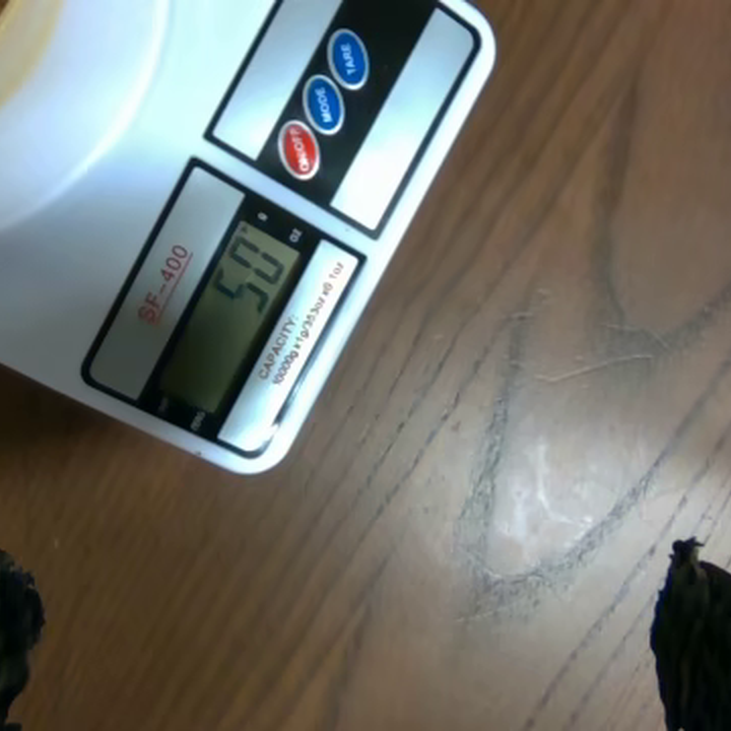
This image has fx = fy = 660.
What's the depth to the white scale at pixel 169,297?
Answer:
180 mm
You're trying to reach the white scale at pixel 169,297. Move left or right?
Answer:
left
